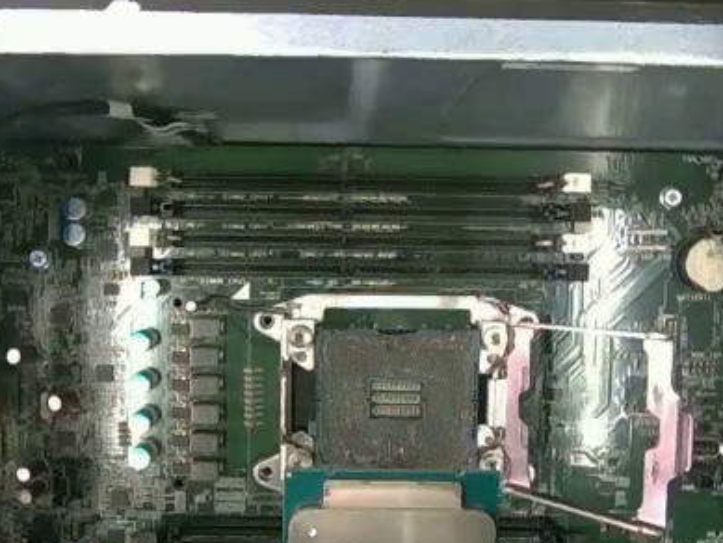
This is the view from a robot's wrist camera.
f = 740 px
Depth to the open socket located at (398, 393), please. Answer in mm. approx. 270 millimeters
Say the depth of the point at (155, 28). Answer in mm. approx. 117 millimeters
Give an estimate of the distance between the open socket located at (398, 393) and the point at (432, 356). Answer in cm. approx. 1.8 centimeters
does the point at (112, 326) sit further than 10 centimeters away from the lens yes
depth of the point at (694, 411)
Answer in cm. approx. 27.7 centimeters
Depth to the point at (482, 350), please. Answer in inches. approx. 10.7 inches
